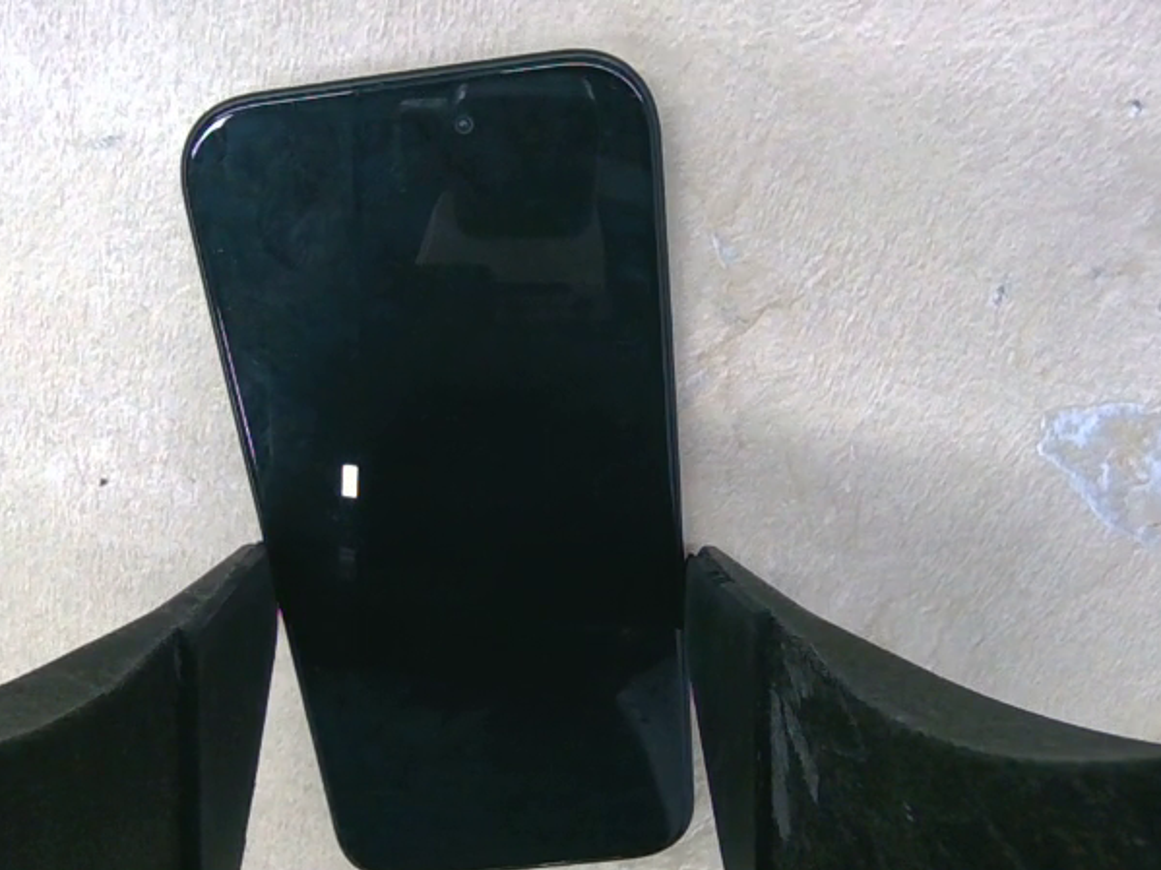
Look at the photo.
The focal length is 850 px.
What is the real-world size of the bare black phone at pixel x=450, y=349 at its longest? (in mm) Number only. 144
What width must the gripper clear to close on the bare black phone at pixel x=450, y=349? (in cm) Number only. 7.1
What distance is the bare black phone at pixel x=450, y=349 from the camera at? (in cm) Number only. 13.3
